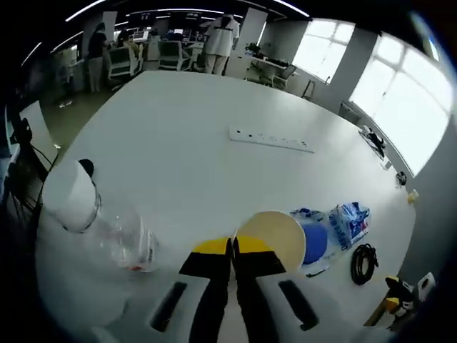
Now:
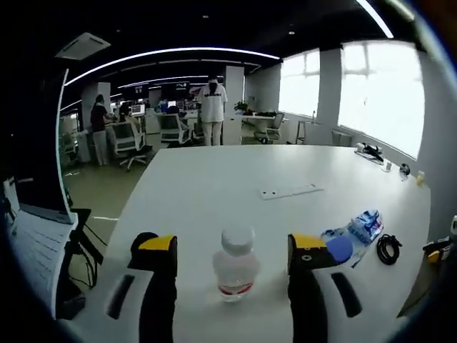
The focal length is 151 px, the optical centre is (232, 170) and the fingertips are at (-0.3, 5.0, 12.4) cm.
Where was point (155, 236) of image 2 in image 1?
[89, 165]
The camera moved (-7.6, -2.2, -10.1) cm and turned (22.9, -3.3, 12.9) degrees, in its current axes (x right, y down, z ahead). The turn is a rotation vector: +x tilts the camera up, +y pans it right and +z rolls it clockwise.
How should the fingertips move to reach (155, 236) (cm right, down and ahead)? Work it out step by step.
In image 1: (89, 165)
Lens distortion: too large to triangulate
Depth: about 28.7 cm
Right of the camera: about -17.7 cm
Down from the camera: about 15.2 cm
From the fingertips = (right, down, depth) - fingertips = (-17.7, 15.2, 28.7) - (-0.3, 5.0, 12.4) = (-17.4, 10.2, 16.3) cm
Between the fingers? no
